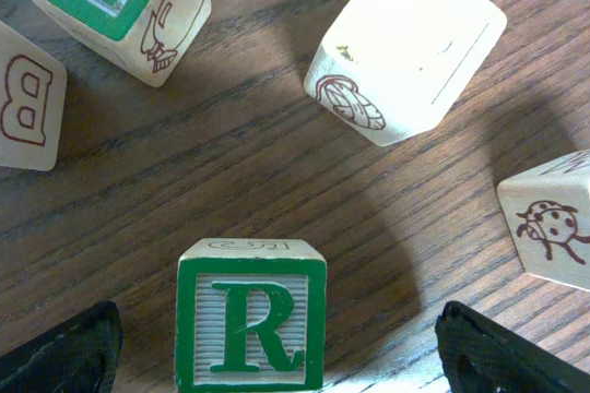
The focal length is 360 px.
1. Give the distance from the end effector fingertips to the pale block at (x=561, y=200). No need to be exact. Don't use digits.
Seventy-seven millimetres.
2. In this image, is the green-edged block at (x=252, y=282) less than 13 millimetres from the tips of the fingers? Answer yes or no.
No.
